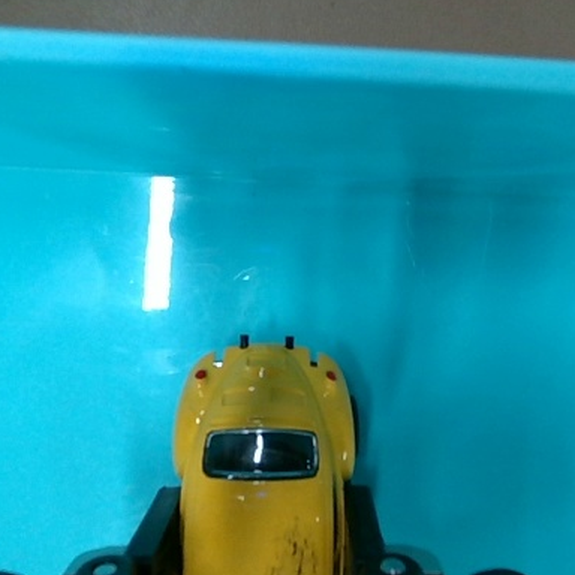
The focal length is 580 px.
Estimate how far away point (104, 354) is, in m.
0.181
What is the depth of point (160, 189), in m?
0.176
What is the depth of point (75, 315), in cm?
17.9
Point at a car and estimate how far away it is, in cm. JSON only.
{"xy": [262, 449], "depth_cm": 14.0}
